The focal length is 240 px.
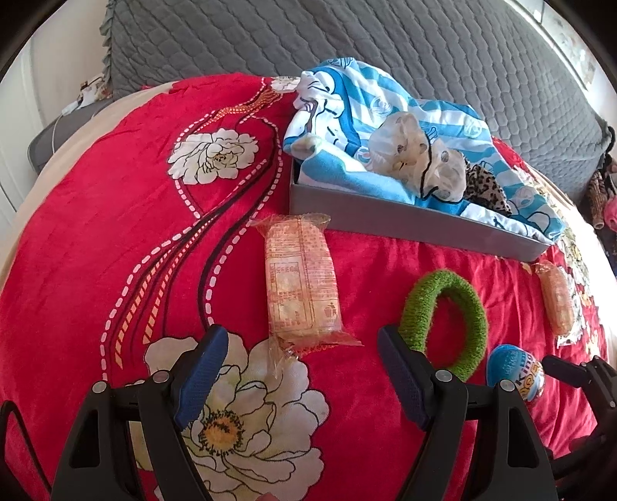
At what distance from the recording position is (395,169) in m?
0.148

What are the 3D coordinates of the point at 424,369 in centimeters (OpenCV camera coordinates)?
(4.4, 3.8, 7.3)

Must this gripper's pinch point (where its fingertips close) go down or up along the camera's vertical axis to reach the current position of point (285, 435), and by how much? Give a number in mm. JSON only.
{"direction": "down", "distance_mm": 53}

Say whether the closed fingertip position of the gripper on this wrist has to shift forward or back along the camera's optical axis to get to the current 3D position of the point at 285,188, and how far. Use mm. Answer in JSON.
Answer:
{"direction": "forward", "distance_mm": 53}

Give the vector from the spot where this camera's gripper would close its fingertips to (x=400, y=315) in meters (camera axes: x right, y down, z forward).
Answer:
(0.062, -0.002, 0.012)

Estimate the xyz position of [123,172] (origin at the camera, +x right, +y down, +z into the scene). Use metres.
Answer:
(-0.164, -0.082, 0.158)

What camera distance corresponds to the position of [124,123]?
19.4 cm

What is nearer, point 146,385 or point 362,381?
point 146,385

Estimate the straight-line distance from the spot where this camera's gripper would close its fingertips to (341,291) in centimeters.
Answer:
3.4

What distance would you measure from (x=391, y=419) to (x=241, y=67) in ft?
1.990

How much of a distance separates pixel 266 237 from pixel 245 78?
0.365 metres

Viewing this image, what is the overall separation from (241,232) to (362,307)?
0.305ft

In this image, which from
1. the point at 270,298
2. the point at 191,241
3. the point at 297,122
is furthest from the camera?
the point at 297,122

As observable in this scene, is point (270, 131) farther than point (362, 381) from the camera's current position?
Yes

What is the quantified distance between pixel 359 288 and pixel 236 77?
0.405 meters

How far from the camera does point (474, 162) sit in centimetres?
26.3

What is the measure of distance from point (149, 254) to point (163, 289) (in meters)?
0.028

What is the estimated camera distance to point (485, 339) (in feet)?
0.374

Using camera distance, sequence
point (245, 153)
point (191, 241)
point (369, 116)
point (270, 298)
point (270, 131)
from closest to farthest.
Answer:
point (270, 298)
point (191, 241)
point (245, 153)
point (270, 131)
point (369, 116)

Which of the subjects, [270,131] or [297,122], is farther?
[270,131]

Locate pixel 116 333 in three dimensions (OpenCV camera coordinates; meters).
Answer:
(-0.106, 0.039, 0.099)

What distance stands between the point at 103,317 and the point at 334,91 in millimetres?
319

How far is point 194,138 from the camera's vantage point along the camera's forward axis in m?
0.193

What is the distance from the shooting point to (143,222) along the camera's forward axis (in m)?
0.141

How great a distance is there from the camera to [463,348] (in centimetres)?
12.5

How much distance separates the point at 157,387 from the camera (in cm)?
6.2

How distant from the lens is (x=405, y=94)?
0.802ft
